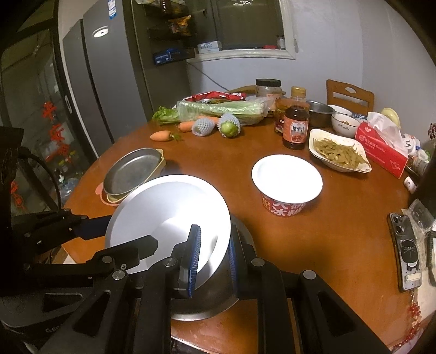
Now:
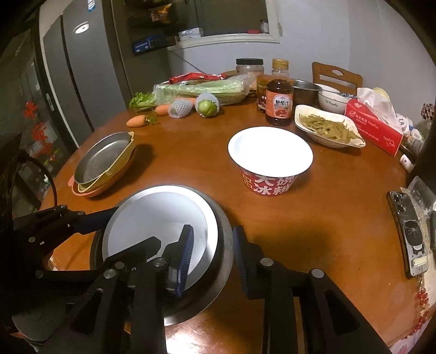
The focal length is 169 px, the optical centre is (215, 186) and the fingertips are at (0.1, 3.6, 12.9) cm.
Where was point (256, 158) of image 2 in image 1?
[274, 183]
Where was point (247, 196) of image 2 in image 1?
[265, 216]
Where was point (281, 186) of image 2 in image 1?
[295, 209]
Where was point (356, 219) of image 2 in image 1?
[357, 238]
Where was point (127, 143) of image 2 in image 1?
[156, 160]
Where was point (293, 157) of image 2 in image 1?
[306, 185]
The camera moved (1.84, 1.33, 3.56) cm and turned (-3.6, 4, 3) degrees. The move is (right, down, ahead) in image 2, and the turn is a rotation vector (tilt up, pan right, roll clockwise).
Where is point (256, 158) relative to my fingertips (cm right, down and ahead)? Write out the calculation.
In image 1: (274, 183)
Lens distortion: small
With the camera's turn undone = (274, 183) rotated by (3.6, -4, -3) degrees = (261, 170)
Parallax in y = 170 - 158 = 12 px
Pixels from centre = 170 - 186 = -16 px
Depth = (focal length · move down - pixels from centre · move ahead) / parallax = (169 · 1.33 - (-16) · 3.56) / 12 = (224.77 - (-56.96)) / 12 = 281.73 / 12 = 23.5 cm
Right of the camera ≈ 6.0 cm
Down from the camera ≈ -4.0 cm
Offset = (right, down, depth) - fingertips = (6.0, -4.0, 23.5) - (0.1, 3.6, 12.9) = (5.9, -7.6, 10.6) cm
Is that point where the fingertips would close? no
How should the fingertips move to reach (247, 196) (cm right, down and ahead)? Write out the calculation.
In image 1: (265, 216)
Lens distortion: small
With the camera's turn undone = (265, 216) rotated by (3.6, -4, -3) degrees = (253, 202)
Parallax in x = 253 - 247 = 6 px, too small to triangulate
Depth by eye ≈ 21.7 cm
Right of the camera ≈ 4.3 cm
Down from the camera ≈ 1.3 cm
Offset = (right, down, depth) - fingertips = (4.3, 1.3, 21.7) - (0.1, 3.6, 12.9) = (4.2, -2.3, 8.8) cm
Is that point where the fingertips would close? no
